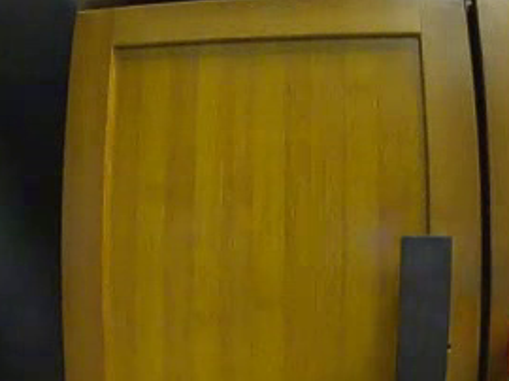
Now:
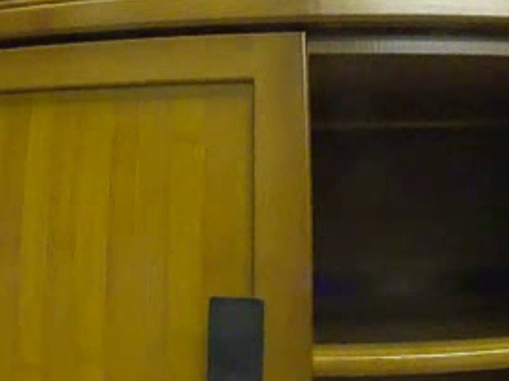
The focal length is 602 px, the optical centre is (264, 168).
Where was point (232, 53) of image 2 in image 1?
[398, 10]
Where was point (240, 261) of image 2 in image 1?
[416, 202]
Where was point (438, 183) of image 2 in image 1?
out of view
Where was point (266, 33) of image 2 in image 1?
out of view
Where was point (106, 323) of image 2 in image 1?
[286, 268]
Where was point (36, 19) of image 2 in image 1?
out of view
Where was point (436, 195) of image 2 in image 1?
out of view
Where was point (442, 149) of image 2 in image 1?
out of view
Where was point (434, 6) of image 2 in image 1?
out of view
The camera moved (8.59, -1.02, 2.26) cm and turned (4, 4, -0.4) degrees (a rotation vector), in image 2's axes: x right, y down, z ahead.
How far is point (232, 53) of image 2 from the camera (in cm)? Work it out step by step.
In image 1: (398, 10)
Lens distortion: too large to triangulate
Depth by eye ≈ 38.5 cm
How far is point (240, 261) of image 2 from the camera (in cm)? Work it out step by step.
In image 1: (416, 202)
Lens distortion: too large to triangulate
Depth by eye ≈ 36.0 cm
